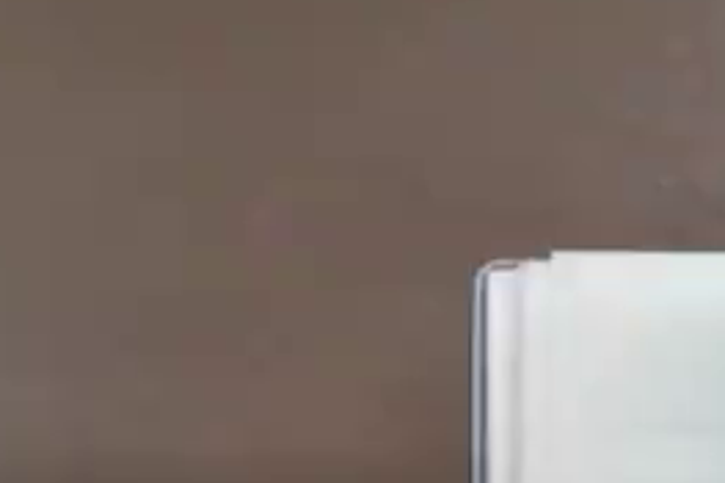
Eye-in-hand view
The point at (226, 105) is 0 mm above the table.
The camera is 152 mm above the table.
